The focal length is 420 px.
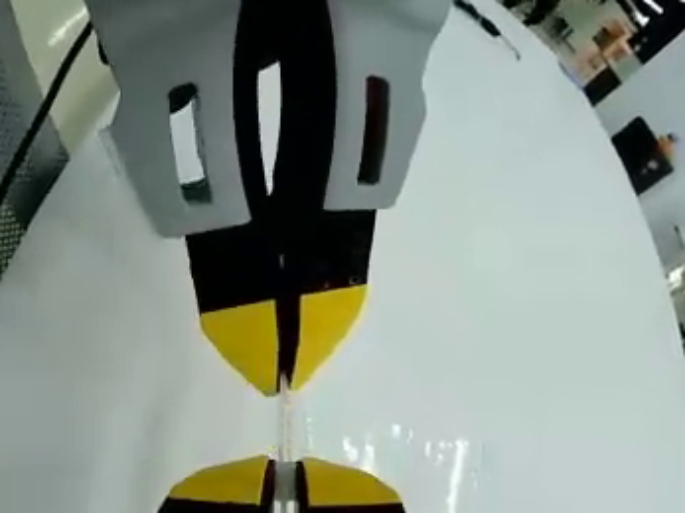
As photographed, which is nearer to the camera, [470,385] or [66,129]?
[66,129]

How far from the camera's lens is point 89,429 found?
0.485ft

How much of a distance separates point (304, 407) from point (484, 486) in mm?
158

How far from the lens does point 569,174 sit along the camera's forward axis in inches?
26.44

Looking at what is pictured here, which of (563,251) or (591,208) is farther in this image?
(591,208)

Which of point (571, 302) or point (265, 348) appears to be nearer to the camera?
point (265, 348)

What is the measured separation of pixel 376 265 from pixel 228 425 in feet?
0.489

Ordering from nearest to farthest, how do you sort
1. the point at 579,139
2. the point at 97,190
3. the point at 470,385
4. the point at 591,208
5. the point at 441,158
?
1. the point at 97,190
2. the point at 470,385
3. the point at 441,158
4. the point at 591,208
5. the point at 579,139

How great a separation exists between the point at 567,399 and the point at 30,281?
1.479 ft

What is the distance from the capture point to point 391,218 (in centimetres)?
32.1

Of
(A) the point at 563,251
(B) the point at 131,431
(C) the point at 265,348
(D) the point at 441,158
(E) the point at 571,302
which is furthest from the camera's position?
(A) the point at 563,251

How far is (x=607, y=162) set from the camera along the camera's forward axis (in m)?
0.997

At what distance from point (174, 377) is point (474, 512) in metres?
0.222

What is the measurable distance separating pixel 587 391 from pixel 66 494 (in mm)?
478

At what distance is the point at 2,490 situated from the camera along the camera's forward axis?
0.364ft

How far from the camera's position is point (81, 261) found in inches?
7.00

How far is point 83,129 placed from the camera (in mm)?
208

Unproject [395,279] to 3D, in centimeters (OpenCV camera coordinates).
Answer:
(3.8, 1.6, 29.4)

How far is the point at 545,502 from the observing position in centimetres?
28.8

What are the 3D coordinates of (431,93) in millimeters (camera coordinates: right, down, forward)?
(112, -196, 473)

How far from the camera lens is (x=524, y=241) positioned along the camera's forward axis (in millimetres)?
434

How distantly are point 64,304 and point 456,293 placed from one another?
0.902ft

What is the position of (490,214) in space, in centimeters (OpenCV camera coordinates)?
(15.5, -4.3, 41.5)
